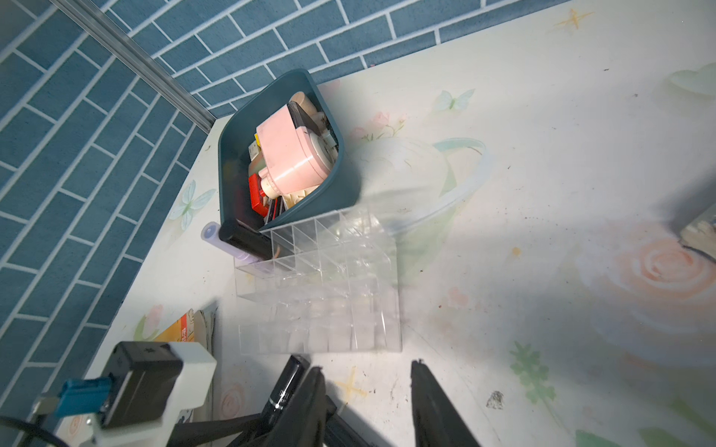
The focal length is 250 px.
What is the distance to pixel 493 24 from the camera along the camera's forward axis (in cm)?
34.0

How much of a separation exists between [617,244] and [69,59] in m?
0.786

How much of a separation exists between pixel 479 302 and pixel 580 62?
25.7 centimetres

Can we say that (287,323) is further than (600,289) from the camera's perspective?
Yes

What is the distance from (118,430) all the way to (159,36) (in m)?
0.607

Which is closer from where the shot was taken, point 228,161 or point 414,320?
point 414,320

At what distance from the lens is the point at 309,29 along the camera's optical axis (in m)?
0.403

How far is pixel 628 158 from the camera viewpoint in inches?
7.94

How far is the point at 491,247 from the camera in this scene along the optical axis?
21.6 cm

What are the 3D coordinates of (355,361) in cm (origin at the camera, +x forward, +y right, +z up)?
(22.3, -0.6, -10.7)

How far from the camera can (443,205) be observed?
0.824 feet

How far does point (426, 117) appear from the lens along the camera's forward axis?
31.1 cm

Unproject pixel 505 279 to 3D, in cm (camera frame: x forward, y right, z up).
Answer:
(20.2, 11.6, -3.6)

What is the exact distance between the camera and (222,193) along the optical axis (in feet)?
1.001

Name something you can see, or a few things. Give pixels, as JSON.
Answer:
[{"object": "clear organizer", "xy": [321, 289]}, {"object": "lavender lipstick", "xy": [212, 234]}]

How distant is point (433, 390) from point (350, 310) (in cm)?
17.1

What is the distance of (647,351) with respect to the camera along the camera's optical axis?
15.4cm

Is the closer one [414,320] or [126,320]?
[414,320]
